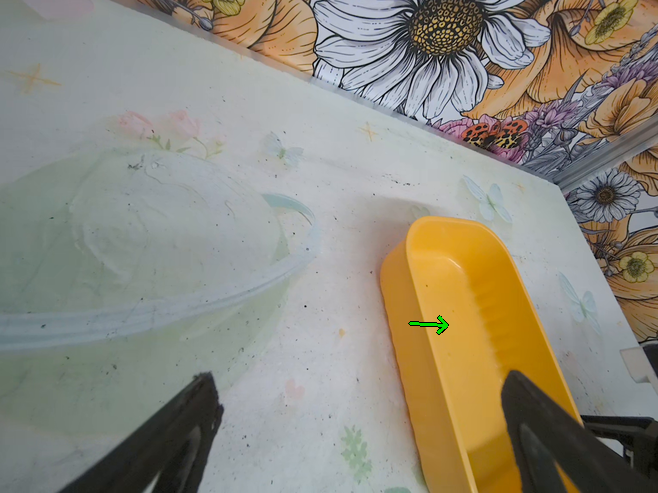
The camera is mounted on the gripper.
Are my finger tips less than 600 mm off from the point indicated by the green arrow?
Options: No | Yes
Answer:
Yes
